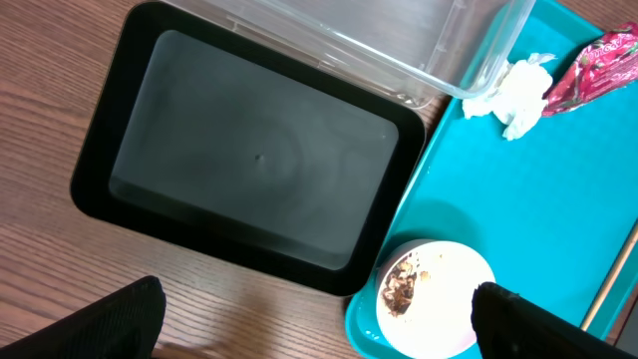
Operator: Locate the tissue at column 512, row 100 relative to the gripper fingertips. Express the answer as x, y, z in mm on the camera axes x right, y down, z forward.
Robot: (188, -112, 218)
